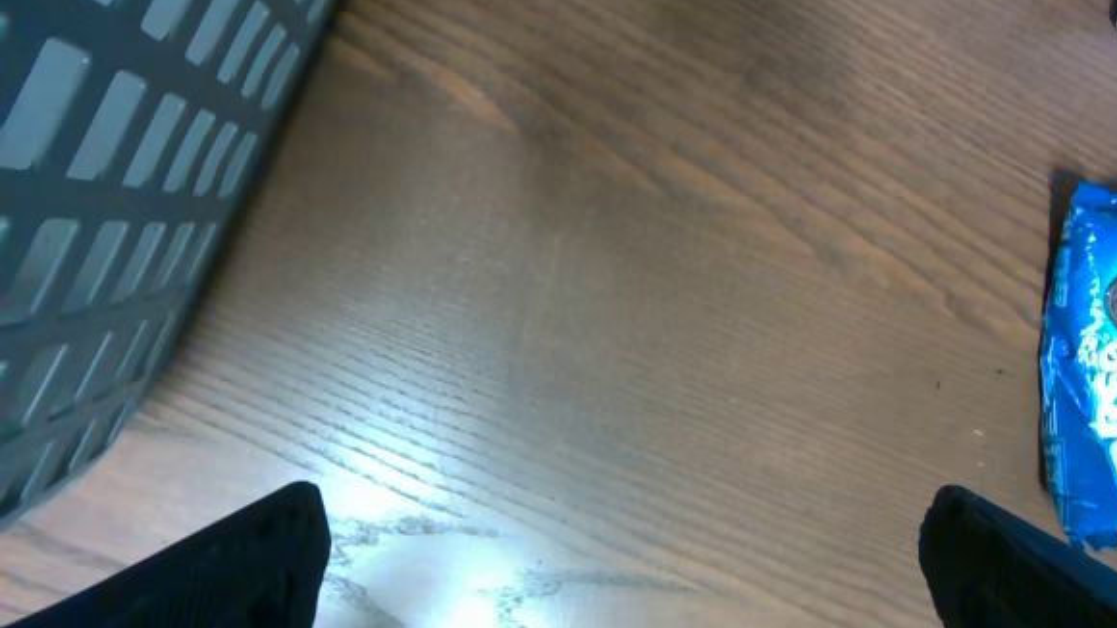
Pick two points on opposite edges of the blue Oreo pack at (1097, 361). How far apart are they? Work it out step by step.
Real size ≈ 20.1 cm
Edge pixels: (1095, 548), (1100, 188)
Size in pixels = √((1100 - 1095)² + (548 - 188)²) = 360 px
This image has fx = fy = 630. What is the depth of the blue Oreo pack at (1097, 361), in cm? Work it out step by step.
Depth = focal length · real size / size in pixels = 630 · 20.1 / 360 = 35.2 cm
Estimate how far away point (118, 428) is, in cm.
24.8
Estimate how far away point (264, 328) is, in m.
0.275
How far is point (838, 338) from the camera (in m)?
0.328
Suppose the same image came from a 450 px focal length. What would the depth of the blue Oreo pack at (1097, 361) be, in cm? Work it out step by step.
Depth = focal length · real size / size in pixels = 450 · 20.1 / 360 = 25.1 cm
